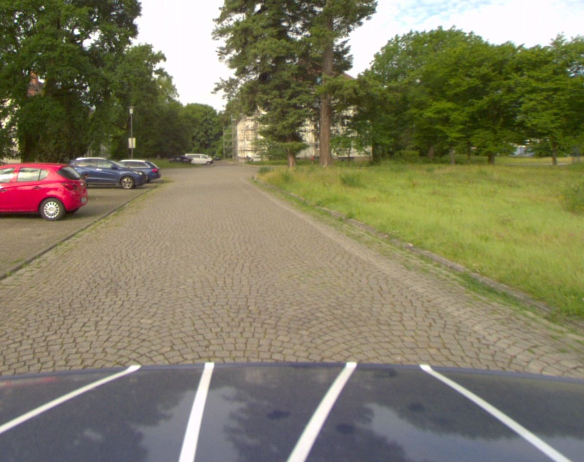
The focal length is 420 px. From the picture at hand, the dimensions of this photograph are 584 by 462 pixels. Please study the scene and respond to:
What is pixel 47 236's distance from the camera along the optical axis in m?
8.68

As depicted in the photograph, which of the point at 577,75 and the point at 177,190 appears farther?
the point at 577,75

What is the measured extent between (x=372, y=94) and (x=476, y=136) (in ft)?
48.2

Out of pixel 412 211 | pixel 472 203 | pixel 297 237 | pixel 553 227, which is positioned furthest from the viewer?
pixel 472 203

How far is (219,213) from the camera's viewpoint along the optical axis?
11.9m

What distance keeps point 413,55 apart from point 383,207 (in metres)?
52.7

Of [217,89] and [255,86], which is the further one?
[217,89]

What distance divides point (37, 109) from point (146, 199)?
82.7ft

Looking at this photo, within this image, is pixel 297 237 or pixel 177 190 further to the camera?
pixel 177 190

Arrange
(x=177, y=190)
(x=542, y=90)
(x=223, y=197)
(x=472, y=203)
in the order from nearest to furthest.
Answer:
(x=472, y=203) → (x=223, y=197) → (x=177, y=190) → (x=542, y=90)

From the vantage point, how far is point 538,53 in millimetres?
34472

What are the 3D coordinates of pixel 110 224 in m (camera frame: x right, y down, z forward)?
(-4.76, -0.11, 10.40)

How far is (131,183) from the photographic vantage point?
19.7 metres

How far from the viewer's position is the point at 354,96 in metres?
26.2

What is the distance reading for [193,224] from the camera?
10.1 metres

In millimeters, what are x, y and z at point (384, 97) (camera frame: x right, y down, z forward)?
(6333, -9501, 30356)

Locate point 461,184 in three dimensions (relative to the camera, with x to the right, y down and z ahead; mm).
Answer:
(7139, -2178, 20140)

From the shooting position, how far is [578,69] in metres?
34.1

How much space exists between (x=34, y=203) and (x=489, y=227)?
33.6ft

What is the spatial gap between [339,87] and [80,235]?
72.2 ft

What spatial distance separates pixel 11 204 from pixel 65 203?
4.34 feet

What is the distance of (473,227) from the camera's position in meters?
9.35

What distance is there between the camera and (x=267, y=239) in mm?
8592
